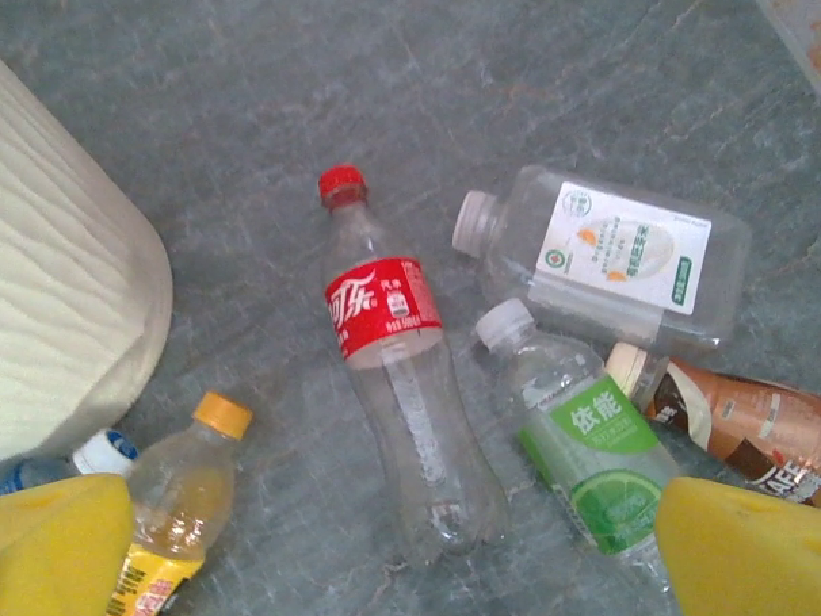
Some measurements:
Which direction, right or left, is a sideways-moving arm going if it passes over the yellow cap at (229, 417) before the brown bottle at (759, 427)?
Right
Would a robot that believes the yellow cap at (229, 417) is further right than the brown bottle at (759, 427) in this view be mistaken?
Yes
